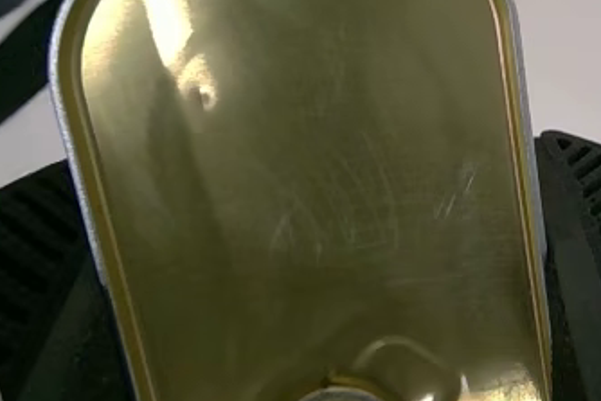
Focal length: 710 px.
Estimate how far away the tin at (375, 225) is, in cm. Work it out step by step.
Real size ≈ 5.4 cm
Edge pixels: (96, 258), (539, 206)
Size in the image = √((539 - 96)² + (258 - 206)²) = 446 px
Depth = focal length × real size / size in the image = 710 × 5.4 / 446 = 8.6 cm
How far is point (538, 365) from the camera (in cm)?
9.1
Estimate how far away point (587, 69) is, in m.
0.308
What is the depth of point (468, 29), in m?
0.087
